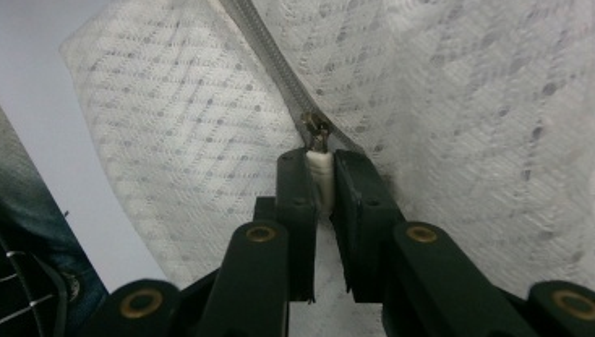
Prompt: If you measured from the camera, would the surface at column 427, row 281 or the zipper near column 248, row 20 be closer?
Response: the surface at column 427, row 281

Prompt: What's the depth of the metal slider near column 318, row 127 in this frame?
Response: 10.8 cm

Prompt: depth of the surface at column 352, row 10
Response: 11.3 cm

